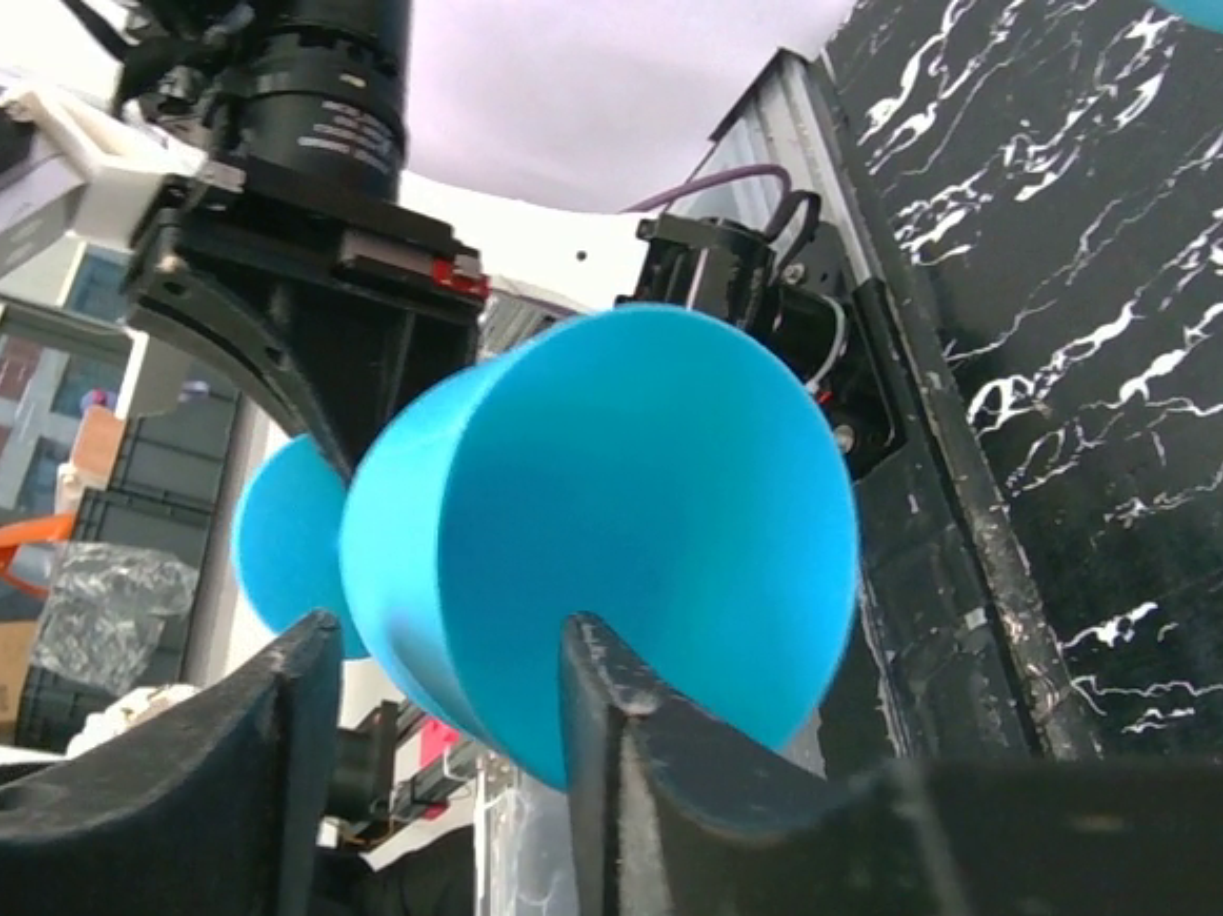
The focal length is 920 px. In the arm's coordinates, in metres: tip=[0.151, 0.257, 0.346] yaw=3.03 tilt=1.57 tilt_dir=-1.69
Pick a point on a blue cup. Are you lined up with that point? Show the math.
Blue cup: at (613, 483)
Where the gripper would land, going straight down: (446, 622)
Offset right in the image: about 0.021 m
Offset up in the image: about 0.022 m
Image right, in the arm's axes = (cos(yaw), sin(yaw)) = (cos(3.03), sin(3.03)) = (-0.994, 0.111)
Image up, in the arm's axes = (-sin(yaw), cos(yaw)) = (-0.111, -0.994)
Move = offset right * image right + offset up * image up = 0.021 * (-0.994, 0.111) + 0.022 * (-0.111, -0.994) = (-0.023, -0.020) m
Goal = tip + move = (0.151, 0.257) + (-0.023, -0.020) = (0.128, 0.237) m
Distance to move = sqrt((-0.023)^2 + (-0.020)^2) = 0.030 m
Lined up (within 0.02 m)? 0.030 >= 0.02, so no
